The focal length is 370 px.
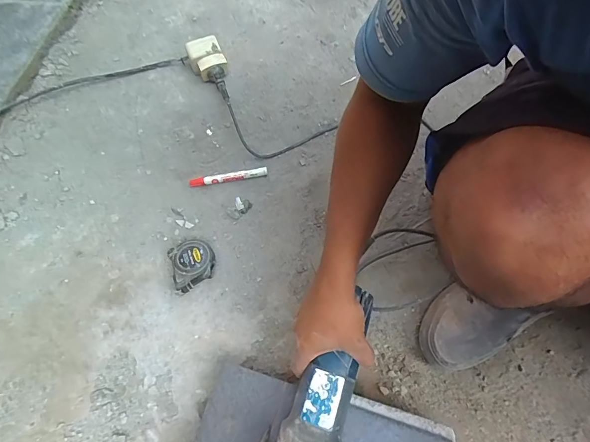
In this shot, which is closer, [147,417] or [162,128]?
[147,417]

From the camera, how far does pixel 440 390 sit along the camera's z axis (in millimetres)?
555

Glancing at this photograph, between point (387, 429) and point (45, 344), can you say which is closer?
point (387, 429)

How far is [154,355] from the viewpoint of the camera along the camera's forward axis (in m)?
0.568

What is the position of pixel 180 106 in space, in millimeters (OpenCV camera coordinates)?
(-239, -240, 765)

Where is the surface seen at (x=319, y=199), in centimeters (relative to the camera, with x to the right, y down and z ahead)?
(4.5, -4.1, 69.2)

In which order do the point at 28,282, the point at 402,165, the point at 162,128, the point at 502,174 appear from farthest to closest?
the point at 162,128
the point at 28,282
the point at 402,165
the point at 502,174

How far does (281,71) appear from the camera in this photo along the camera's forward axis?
0.799 m

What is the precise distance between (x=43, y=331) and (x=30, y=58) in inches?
23.69

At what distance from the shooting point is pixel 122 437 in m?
0.528

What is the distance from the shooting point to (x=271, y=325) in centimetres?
59.6

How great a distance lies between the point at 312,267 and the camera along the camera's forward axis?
0.637 meters

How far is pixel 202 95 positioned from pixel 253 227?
33.0 cm

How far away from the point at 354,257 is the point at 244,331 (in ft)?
0.879

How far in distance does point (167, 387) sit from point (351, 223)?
0.381 metres

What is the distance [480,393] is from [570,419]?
12.6 cm

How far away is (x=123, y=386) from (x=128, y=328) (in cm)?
8.4

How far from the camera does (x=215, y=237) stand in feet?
2.174

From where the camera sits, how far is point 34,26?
2.778 ft

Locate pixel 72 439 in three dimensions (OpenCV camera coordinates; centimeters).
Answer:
(-32.3, 31.7, 53.1)

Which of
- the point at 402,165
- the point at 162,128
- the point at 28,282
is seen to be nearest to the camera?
the point at 402,165

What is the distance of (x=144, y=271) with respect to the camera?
63.2 centimetres

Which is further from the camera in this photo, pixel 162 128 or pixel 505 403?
pixel 162 128
